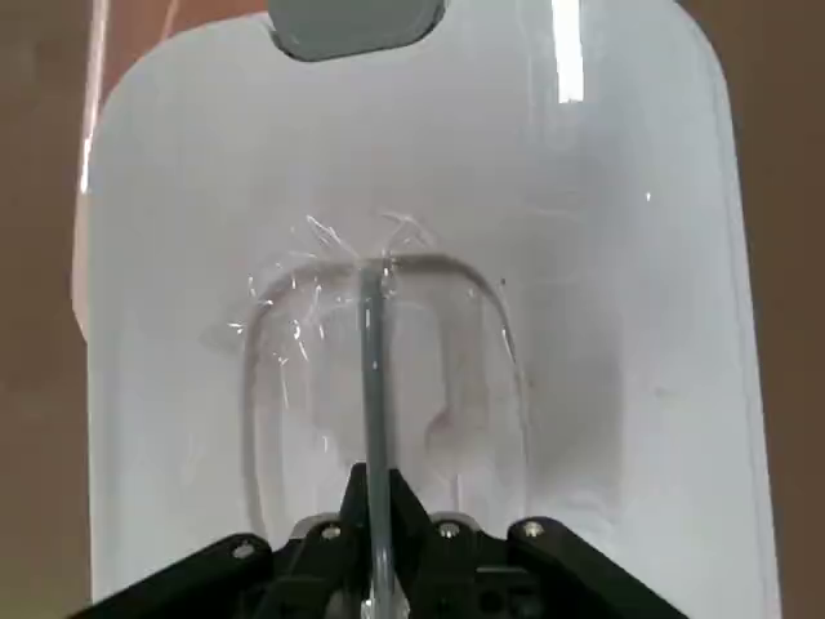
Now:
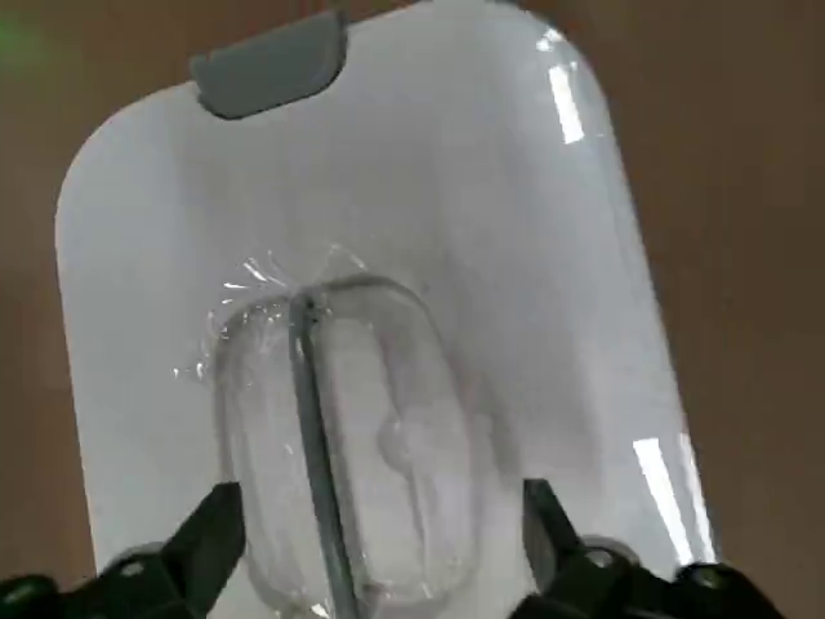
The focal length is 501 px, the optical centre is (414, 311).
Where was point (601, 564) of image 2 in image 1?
on the gripper
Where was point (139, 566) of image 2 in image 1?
on the gripper
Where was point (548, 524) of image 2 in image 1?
on the gripper
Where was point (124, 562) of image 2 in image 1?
on the gripper
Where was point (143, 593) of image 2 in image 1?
on the gripper
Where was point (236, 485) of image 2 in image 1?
on the gripper
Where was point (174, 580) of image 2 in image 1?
on the gripper
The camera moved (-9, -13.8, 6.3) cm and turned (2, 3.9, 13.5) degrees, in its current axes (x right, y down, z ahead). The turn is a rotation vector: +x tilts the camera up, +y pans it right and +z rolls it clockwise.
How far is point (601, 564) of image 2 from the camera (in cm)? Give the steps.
In image 1: it moves with the camera, so can't triangulate
Depth ~ 9.5 cm
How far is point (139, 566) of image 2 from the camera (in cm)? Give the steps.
In image 1: it moves with the camera, so can't triangulate
Depth ~ 10.0 cm
